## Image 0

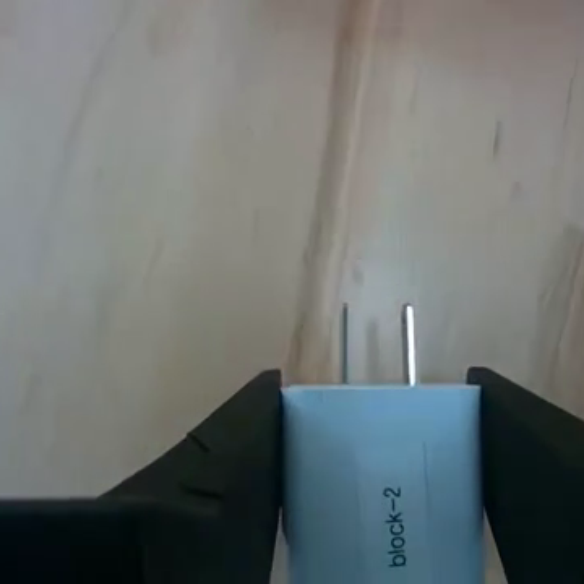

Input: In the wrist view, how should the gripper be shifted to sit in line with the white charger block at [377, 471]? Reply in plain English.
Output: To aim the arm at the white charger block at [377, 471], jog it 3 mm left and 3 mm down.
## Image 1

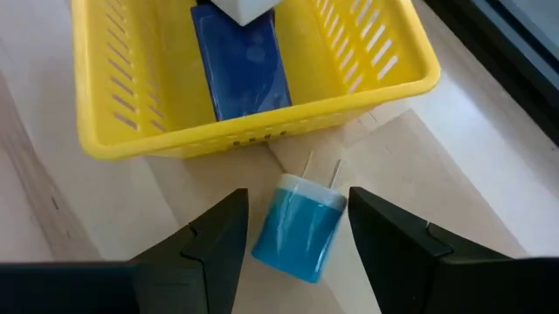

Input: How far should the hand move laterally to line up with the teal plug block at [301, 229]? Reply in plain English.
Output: The left/right gap between the gripper fingers and the teal plug block at [301, 229] measures 2 mm left.
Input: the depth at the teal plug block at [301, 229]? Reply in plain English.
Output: Looking through the camera, the teal plug block at [301, 229] is about 101 mm away.
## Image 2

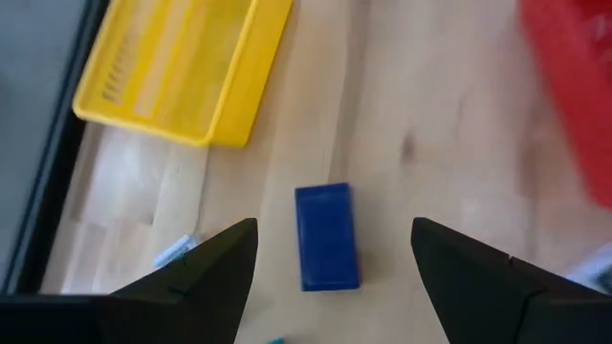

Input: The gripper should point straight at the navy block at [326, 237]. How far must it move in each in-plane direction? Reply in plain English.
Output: The sideways and vertical offset from the gripper's axis to the navy block at [326, 237] is 0 mm left and 36 mm down.
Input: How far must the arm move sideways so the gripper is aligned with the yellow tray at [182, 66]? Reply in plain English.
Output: For the fingers to line up with the yellow tray at [182, 66], the hand should shift 111 mm left.
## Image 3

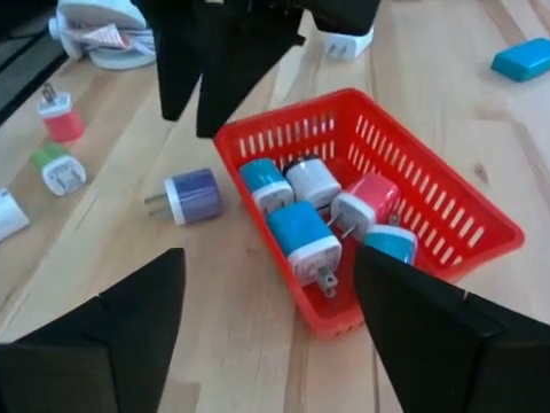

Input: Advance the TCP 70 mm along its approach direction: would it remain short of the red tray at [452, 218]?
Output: yes
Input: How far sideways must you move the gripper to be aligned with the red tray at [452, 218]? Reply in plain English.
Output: Compared with the fingertips, the red tray at [452, 218] sits off to the side by 103 mm right.
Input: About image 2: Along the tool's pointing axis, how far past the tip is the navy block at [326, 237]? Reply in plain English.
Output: Along the tool axis, the navy block at [326, 237] sits beyond the tool tip by 54 mm.
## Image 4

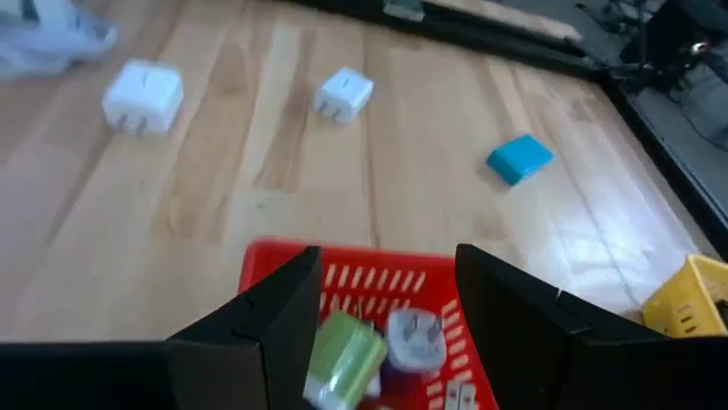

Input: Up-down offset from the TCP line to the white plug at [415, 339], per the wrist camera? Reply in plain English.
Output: Looking through the wrist camera, the vertical separation between the gripper's forward line and the white plug at [415, 339] is 71 mm down.
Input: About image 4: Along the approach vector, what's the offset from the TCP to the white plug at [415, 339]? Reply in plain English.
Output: The along-axis distance from the fingertips to the white plug at [415, 339] works out to 50 mm.
